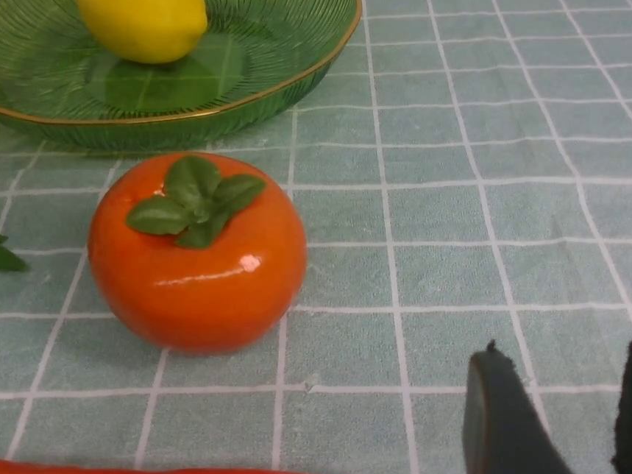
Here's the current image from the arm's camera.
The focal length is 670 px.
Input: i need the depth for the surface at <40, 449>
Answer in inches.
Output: 9.8 inches from the camera.
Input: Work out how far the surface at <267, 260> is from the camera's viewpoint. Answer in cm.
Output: Its depth is about 24.3 centimeters.
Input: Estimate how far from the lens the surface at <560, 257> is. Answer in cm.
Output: About 30.6 centimeters from the camera.
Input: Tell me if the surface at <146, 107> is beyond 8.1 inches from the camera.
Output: Yes
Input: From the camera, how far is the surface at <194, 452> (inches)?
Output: Depth: 9.6 inches.
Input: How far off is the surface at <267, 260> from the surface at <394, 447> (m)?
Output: Around 0.082 meters, point to point.
